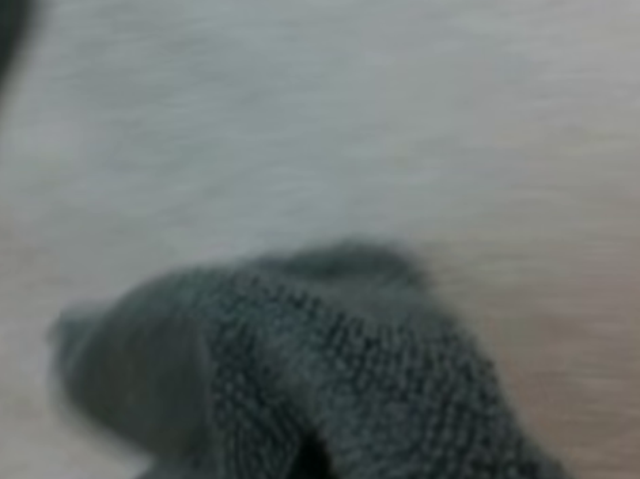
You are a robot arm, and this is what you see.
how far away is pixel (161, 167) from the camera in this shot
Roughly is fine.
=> 18 inches.
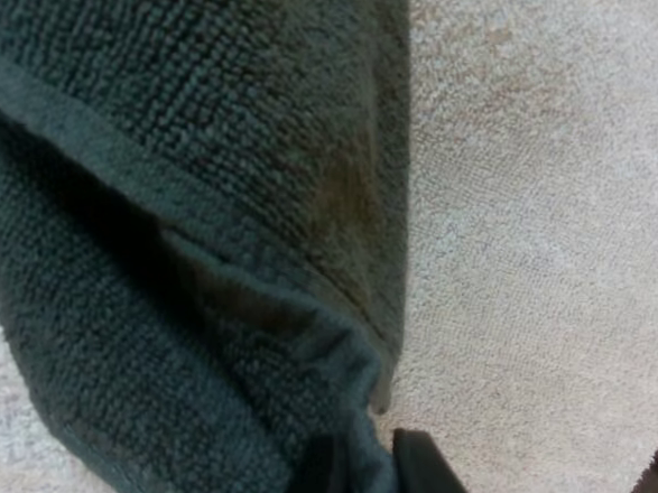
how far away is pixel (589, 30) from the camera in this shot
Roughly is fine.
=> 9 inches.
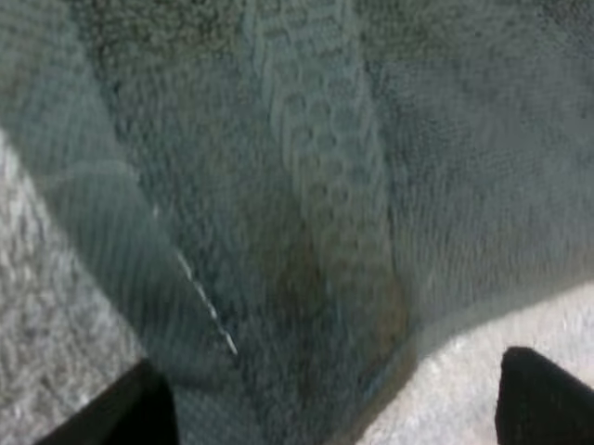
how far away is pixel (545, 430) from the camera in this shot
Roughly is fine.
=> 3 inches.
